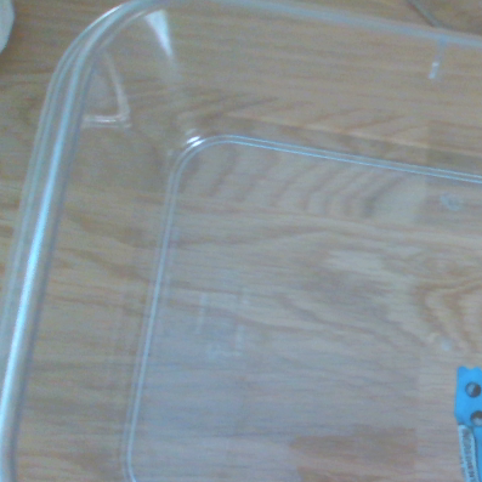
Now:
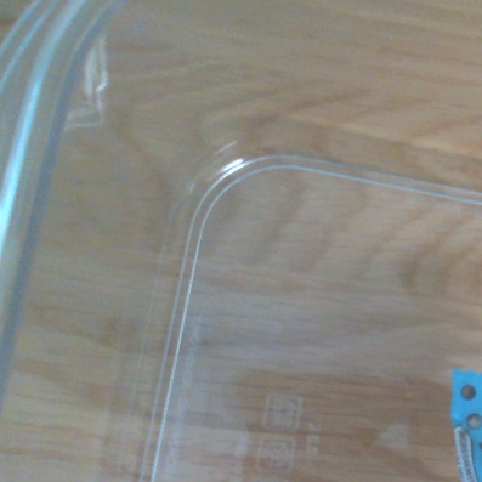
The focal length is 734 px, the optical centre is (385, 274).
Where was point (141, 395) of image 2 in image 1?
[144, 271]
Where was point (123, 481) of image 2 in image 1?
[133, 318]
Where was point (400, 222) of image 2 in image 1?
[298, 173]
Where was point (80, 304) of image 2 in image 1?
[108, 220]
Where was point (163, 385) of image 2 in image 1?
[156, 265]
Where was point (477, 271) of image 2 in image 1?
[348, 200]
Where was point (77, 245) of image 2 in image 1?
[106, 188]
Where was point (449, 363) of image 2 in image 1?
[331, 254]
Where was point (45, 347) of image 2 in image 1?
[89, 244]
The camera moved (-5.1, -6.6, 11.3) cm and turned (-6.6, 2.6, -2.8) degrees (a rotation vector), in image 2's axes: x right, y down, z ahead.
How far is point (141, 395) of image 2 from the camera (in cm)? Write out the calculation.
Same point in image 1: (144, 271)
Lens distortion: small
Without the rotation = (144, 271) rotated by (6.6, -2.6, 2.8) degrees = (107, 172)
Parallax in y = 172 - 395 = -223 px
Pixels from centre = 172 - 274 = -102 px
Depth = (focal length · move down - pixels from centre · move ahead) / parallax = (734 · (-6.6) - (-102) · 11.3) / (-223) = (-4844.4 - (-1152.6)) / (-223) = -3691.8 / (-223) = 16.6 cm
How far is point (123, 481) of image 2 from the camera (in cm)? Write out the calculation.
Same point in image 1: (133, 318)
Lens distortion: small
Without the rotation = (133, 318) rotated by (6.6, -2.6, 2.8) degrees = (95, 220)
Parallax in y = 220 - 481 = -261 px
Pixels from centre = 220 - 274 = -54 px
Depth = (focal length · move down - pixels from centre · move ahead) / parallax = (734 · (-6.6) - (-54) · 11.3) / (-261) = (-4844.4 - (-610.2)) / (-261) = -4234.2 / (-261) = 16.2 cm
